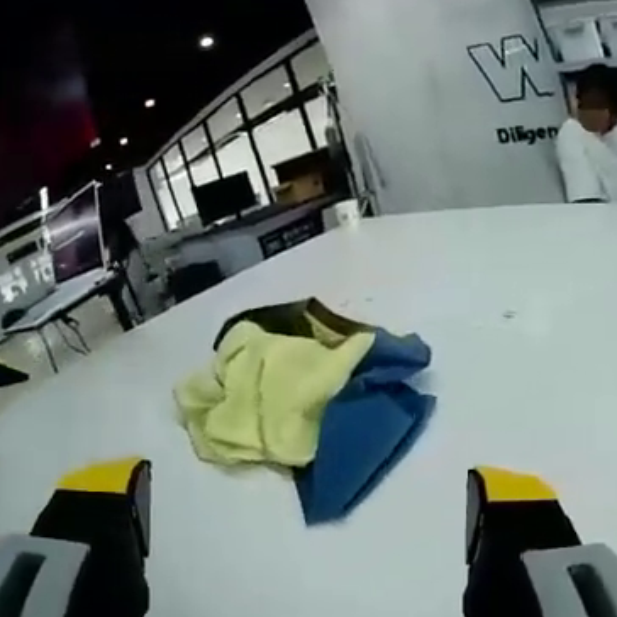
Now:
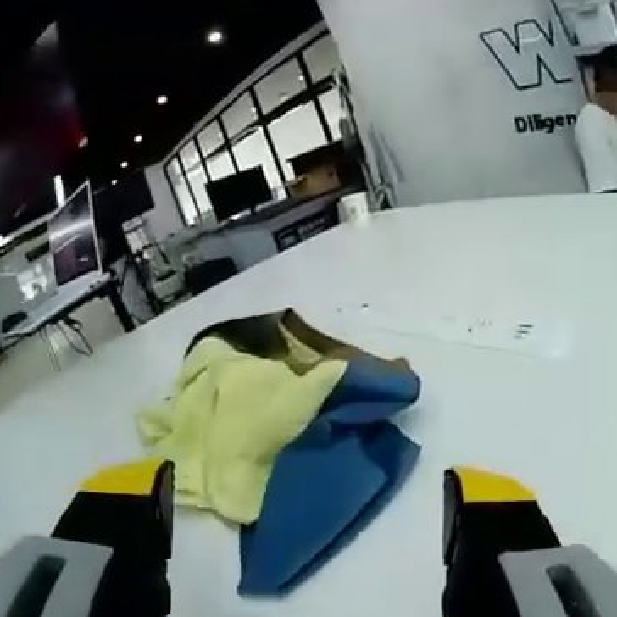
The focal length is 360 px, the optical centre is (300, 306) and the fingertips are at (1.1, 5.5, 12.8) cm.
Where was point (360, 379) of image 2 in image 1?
[385, 348]
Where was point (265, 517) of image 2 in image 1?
[320, 457]
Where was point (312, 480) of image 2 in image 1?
[355, 425]
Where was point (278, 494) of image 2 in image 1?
[329, 437]
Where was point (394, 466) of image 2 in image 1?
[418, 412]
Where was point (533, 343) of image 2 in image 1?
[520, 327]
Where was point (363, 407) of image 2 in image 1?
[388, 370]
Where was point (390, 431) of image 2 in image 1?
[409, 390]
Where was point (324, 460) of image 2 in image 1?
[363, 409]
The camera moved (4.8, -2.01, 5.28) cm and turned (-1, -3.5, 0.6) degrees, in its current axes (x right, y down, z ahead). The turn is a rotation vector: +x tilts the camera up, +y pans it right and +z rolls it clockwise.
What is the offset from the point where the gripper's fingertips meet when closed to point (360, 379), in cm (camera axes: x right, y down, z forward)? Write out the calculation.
In image 1: (385, 348)
Lens distortion: small
Corrected for the turn = (385, 348) rotated by (1, 3.5, -0.6) degrees = (409, 341)
Disparity in x = 409 - 360 = 49 px
Pixels from centre = 409 - 300 = 109 px
Depth = (focal length * move right - pixels from centre * move ahead) / disparity = (360 * 4.8 - 109 * 5.28) / 49 = (1728 - 575.52) / 49 = 1152.48 / 49 = 23.5 cm
Right of the camera ≈ 4.0 cm
Down from the camera ≈ 4.9 cm
From the fingertips = (right, down, depth) - fingertips = (4.0, 4.9, 23.5) - (1.1, 5.5, 12.8) = (2.9, -0.6, 10.7) cm
Would the fingertips close on that exact spot? no
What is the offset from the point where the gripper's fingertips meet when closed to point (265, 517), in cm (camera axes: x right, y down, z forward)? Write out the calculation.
In image 1: (320, 457)
Lens distortion: too large to triangulate
Depth ≈ 17.4 cm
Right of the camera ≈ -1.9 cm
Down from the camera ≈ 11.7 cm
From the fingertips = (right, down, depth) - fingertips = (-1.9, 11.7, 17.4) - (1.1, 5.5, 12.8) = (-3.0, 6.2, 4.6) cm
Would the fingertips close on that exact spot? no
